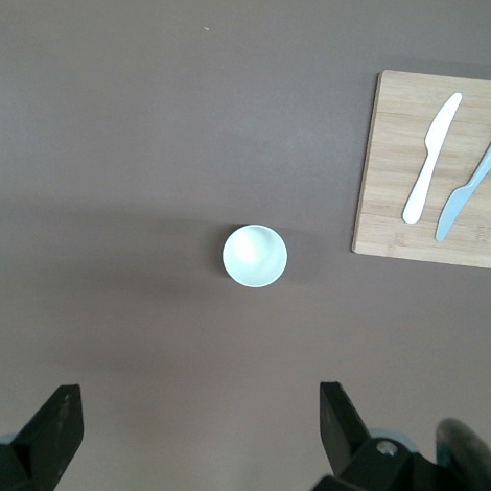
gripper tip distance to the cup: 0.392 metres.
